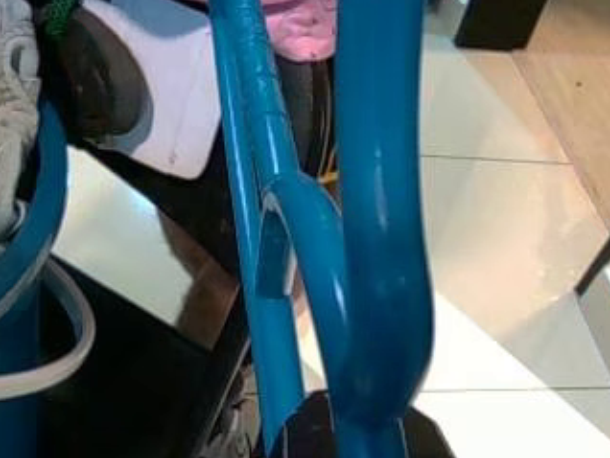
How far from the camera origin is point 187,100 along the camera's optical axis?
47.7 cm

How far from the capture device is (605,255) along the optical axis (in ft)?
4.449

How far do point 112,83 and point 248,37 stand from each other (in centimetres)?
31.4

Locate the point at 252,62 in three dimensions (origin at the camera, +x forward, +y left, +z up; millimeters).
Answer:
(159, 10, 33)

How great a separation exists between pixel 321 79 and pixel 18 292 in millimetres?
240

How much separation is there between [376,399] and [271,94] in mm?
94

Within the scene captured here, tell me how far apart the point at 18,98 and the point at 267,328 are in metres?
0.297

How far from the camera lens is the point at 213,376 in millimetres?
552

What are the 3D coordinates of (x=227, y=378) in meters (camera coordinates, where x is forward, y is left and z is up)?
(0.551, 0.055, -0.109)

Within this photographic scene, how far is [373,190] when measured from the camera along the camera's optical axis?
2.46 inches

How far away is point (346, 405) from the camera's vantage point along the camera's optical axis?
69 millimetres

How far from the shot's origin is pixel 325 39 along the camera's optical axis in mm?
473

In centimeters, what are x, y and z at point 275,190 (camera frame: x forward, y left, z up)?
(10.8, 0.4, 0.5)

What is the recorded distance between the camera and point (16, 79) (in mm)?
393

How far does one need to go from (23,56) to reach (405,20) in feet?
1.247

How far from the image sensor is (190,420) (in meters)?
0.566

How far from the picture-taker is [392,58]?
6.3 cm
